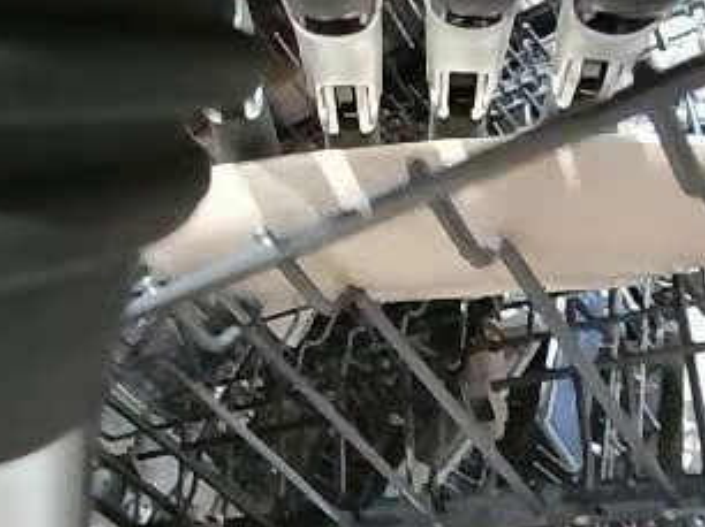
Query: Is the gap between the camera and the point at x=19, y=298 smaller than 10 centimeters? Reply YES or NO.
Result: YES
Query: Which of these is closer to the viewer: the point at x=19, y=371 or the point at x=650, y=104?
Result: The point at x=19, y=371
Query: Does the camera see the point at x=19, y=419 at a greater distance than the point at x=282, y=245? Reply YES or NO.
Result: NO
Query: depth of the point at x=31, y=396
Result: About 6.3 centimeters
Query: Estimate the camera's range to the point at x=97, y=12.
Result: About 5.4 centimeters
